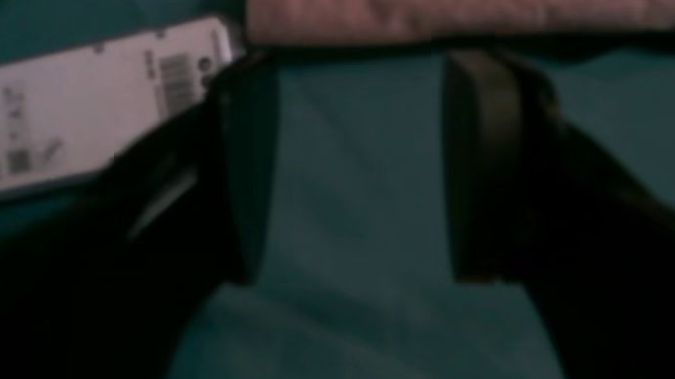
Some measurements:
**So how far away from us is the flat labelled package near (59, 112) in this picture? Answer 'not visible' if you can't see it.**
20 centimeters

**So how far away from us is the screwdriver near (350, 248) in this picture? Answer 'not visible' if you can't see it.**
not visible

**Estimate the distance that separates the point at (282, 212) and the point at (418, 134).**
6 centimeters

